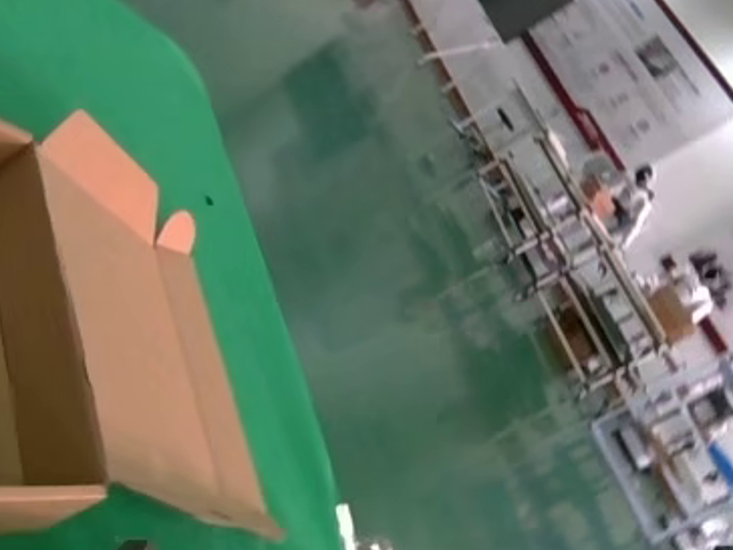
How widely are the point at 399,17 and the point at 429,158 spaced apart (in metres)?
1.89

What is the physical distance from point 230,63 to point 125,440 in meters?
2.94

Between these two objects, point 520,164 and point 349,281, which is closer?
point 349,281

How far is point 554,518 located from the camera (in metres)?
3.38

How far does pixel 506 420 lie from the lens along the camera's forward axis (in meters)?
3.55

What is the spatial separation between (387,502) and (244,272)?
1.68m

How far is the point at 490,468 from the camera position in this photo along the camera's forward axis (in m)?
3.09

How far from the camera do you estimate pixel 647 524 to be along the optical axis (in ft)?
13.84

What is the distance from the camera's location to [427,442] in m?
2.77

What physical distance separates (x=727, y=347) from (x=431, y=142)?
223.2 cm

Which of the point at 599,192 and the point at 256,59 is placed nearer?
the point at 256,59

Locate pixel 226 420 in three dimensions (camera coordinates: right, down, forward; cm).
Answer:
(-11.0, 11.4, 63.4)

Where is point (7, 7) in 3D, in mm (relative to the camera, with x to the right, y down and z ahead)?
(-306, -229, 675)

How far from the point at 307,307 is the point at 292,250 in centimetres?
24.3

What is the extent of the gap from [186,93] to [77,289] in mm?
449

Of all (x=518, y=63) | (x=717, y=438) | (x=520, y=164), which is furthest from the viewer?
(x=518, y=63)

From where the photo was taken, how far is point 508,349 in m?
4.14

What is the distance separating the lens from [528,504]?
3233 mm

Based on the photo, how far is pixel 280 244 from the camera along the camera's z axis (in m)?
2.68

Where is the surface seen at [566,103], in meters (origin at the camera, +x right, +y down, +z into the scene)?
(1.452, -1.242, 5.607)

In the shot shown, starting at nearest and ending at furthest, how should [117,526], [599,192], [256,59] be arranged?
1. [117,526]
2. [256,59]
3. [599,192]

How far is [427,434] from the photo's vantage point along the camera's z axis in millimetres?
2801
